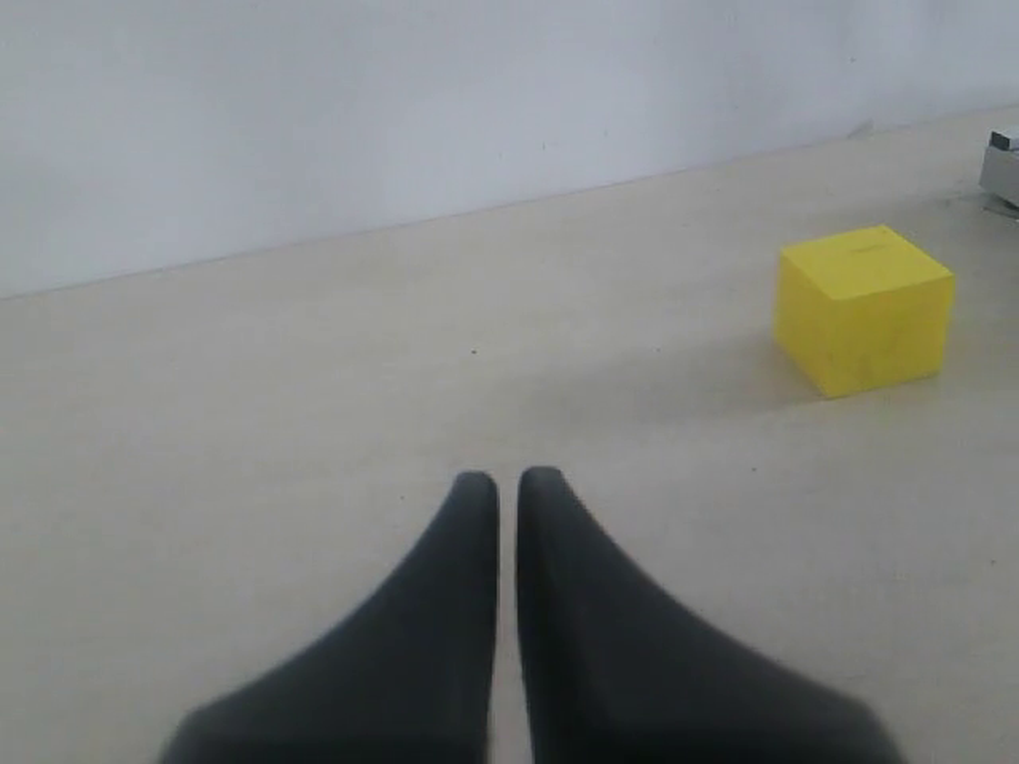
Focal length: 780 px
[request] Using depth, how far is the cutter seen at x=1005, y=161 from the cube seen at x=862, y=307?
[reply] 0.257 metres.
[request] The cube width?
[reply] 0.091 metres.
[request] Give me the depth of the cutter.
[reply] 0.529 metres.
